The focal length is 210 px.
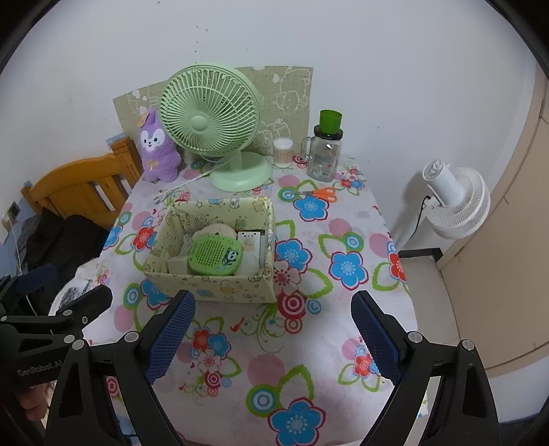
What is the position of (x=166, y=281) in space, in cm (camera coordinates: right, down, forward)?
(-16.5, 8.7, 28.4)

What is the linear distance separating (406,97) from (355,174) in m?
0.32

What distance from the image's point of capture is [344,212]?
48.9 cm

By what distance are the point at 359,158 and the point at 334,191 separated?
0.781 feet

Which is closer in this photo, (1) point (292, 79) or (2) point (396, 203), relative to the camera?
(1) point (292, 79)

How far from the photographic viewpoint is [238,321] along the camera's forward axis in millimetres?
326

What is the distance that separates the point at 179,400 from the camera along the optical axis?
0.23 metres

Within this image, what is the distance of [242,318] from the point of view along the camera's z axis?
1.082ft

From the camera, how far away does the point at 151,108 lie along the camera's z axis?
495mm

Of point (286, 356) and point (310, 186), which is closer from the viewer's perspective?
point (286, 356)

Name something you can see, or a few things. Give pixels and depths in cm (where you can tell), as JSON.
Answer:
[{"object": "beige panel", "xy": [508, 240]}, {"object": "white floor fan", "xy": [453, 203], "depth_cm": 53.5}, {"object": "desk", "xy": [309, 350], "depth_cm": 29.2}]

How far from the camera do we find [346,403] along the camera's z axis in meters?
0.23

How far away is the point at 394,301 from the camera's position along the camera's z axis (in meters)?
0.34

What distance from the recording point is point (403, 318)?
0.31 meters

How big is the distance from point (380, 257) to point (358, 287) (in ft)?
0.30

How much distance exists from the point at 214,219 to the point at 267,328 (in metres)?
0.22

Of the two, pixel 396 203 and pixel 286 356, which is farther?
pixel 396 203

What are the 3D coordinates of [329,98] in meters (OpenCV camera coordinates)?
(0.158, -0.360, 0.516)
